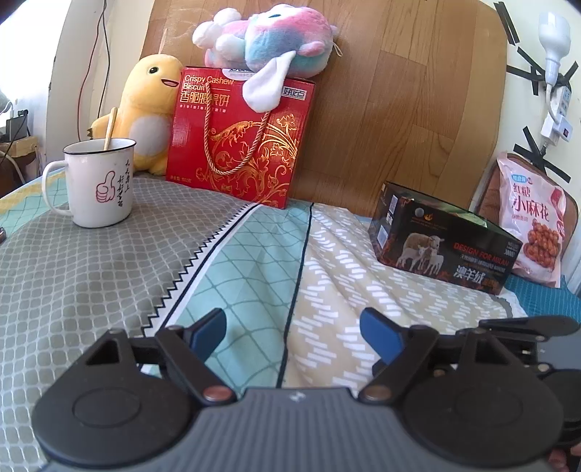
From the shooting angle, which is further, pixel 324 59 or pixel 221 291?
pixel 324 59

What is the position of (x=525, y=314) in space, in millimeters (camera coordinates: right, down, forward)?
(319, 92, 268)

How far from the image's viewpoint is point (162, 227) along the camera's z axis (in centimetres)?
26.0

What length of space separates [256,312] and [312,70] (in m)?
0.349

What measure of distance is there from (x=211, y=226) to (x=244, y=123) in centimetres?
18.1

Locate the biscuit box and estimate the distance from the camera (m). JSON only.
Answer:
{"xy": [239, 138], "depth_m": 0.371}

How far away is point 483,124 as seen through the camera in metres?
0.386

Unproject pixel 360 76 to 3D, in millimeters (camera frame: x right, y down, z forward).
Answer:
(111, -306, 400)

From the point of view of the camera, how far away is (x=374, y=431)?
46 mm

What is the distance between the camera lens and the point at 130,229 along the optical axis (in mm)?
244

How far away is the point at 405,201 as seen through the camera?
283mm

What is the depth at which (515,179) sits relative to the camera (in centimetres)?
39.0

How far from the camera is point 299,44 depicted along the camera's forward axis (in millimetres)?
279

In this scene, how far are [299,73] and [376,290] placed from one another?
30.9cm

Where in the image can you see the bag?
[534, 217]

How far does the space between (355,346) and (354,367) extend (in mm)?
19

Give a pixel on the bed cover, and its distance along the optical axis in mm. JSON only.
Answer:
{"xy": [108, 275], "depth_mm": 176}

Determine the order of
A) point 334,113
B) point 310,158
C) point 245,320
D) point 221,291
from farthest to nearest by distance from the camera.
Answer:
1. point 310,158
2. point 334,113
3. point 221,291
4. point 245,320

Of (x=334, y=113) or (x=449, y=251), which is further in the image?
(x=334, y=113)

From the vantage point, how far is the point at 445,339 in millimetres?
86

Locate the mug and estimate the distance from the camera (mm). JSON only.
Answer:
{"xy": [99, 181], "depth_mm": 213}
